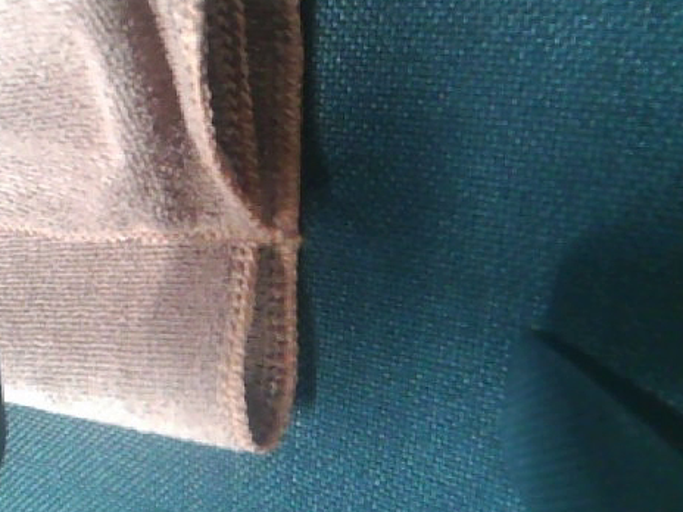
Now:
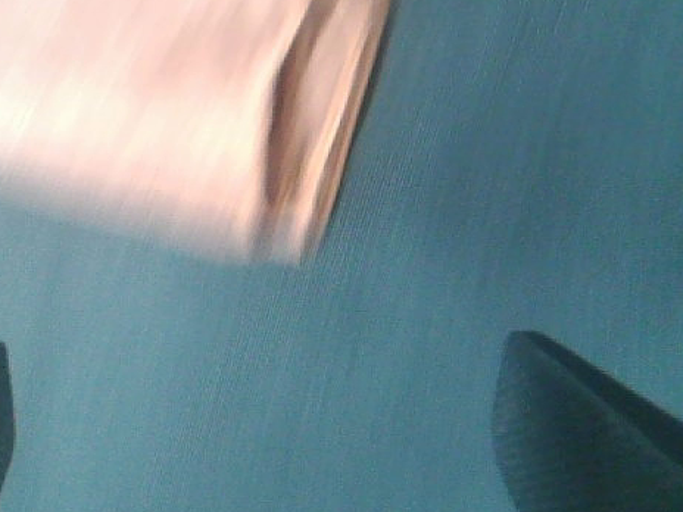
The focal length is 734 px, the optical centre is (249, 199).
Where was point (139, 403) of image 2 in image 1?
out of view
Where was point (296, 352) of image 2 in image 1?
out of view
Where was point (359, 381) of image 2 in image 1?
out of view
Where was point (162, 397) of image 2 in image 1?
out of view
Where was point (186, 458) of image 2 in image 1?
out of view
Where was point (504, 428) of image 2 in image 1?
on the gripper
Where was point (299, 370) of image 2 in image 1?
out of view
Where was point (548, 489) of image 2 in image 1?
on the gripper
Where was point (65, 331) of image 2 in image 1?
out of view
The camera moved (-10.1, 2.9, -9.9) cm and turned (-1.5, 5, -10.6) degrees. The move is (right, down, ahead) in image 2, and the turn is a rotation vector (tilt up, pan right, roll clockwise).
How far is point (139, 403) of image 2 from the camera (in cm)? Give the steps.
Match in image 1: out of view, so can't triangulate
Depth ≈ 31.7 cm
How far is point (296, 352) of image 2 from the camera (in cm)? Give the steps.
Match in image 1: out of view, so can't triangulate
Depth ≈ 28.7 cm
